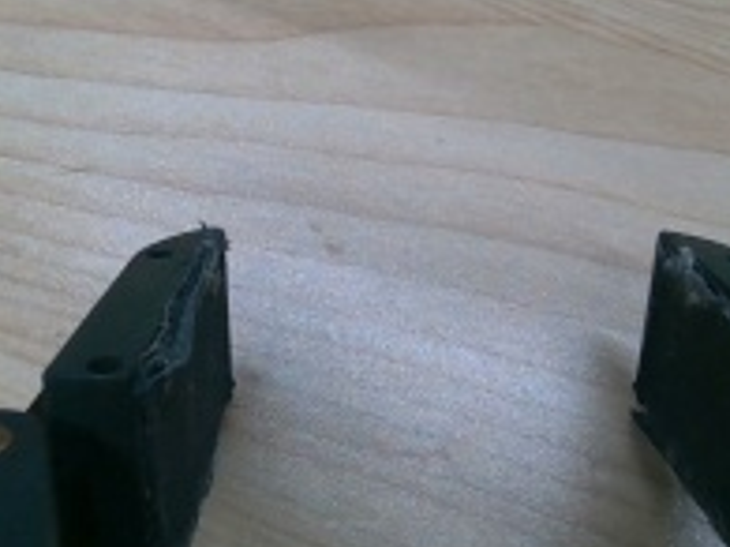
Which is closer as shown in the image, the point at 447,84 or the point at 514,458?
the point at 514,458

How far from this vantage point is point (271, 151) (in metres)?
0.13

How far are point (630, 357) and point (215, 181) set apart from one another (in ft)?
0.21

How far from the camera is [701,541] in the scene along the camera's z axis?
0.322 ft

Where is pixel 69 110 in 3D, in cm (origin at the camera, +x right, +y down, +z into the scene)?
(-4.8, -2.6, 13.1)

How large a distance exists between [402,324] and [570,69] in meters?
0.06

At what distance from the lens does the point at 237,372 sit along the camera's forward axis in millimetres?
109

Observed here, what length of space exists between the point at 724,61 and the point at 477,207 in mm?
53

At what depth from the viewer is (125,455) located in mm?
66

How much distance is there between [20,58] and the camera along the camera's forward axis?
0.14m

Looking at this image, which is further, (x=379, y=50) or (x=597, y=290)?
(x=379, y=50)

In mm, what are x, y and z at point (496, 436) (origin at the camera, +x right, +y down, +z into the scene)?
(17, 21, 104)

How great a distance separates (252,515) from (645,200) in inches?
2.85

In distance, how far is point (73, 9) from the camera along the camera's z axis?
5.58 inches

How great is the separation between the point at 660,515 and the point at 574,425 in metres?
0.01

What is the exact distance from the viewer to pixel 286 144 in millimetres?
127

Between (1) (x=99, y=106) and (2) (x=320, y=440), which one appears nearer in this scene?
(2) (x=320, y=440)

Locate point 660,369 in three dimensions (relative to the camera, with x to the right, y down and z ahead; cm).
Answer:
(3.3, 1.1, 9.1)

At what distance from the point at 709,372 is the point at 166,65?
3.84 inches

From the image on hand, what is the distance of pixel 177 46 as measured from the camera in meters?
0.14

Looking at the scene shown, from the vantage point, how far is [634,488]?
10.1cm
